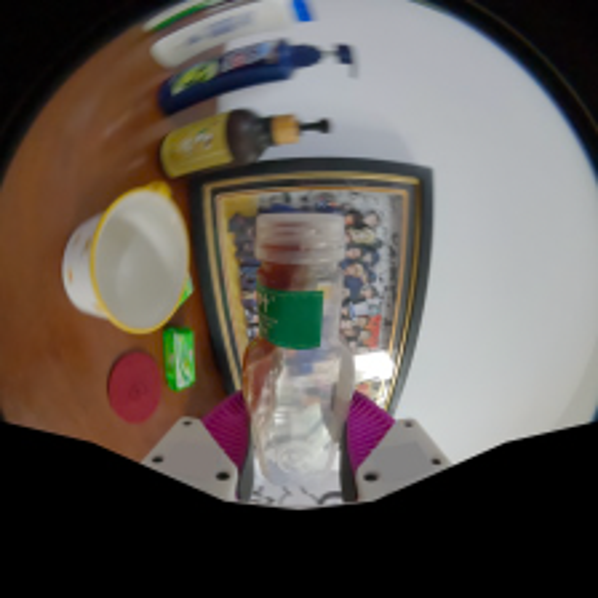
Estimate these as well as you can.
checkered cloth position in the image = Not in frame.
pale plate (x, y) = Not in this picture.
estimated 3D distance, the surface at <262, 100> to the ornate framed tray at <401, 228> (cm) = 31.3
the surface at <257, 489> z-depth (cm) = 35.8
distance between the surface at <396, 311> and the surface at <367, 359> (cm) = 10.3
